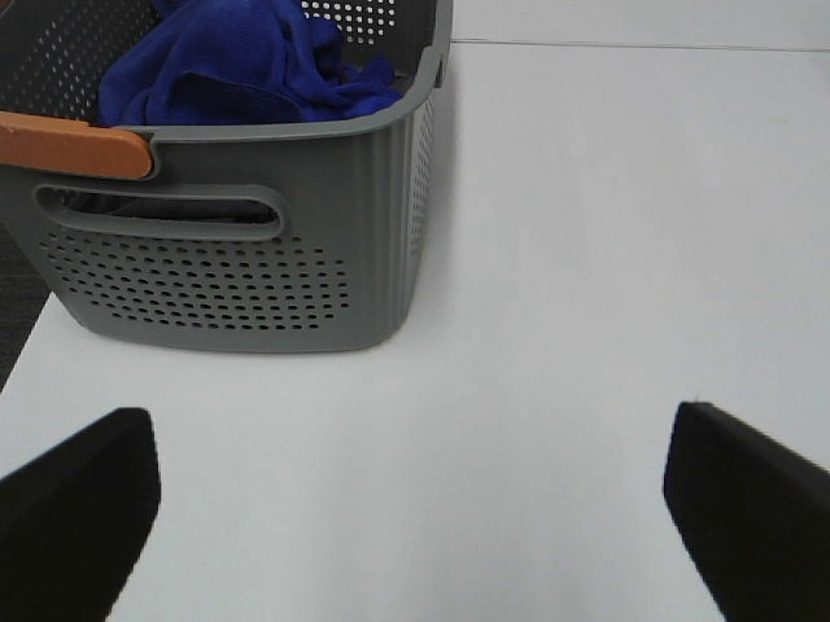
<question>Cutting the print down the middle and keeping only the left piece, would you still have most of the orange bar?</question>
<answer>yes</answer>
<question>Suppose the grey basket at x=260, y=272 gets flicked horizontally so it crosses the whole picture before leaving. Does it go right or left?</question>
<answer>right</answer>
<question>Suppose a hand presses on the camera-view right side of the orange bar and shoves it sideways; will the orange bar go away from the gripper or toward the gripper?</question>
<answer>away from the gripper</answer>
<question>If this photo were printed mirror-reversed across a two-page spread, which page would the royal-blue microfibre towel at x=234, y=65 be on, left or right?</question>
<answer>right</answer>
